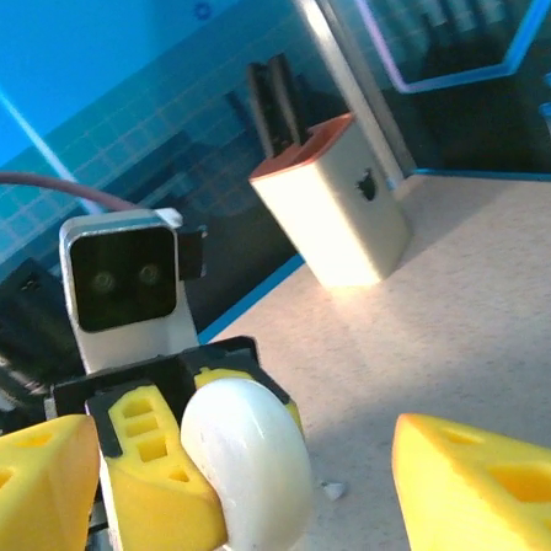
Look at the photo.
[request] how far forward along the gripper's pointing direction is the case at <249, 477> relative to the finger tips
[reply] 16 mm.
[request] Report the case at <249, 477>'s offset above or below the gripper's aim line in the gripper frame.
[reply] Down: 30 mm.
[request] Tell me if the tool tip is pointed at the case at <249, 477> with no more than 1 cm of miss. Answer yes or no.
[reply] No.
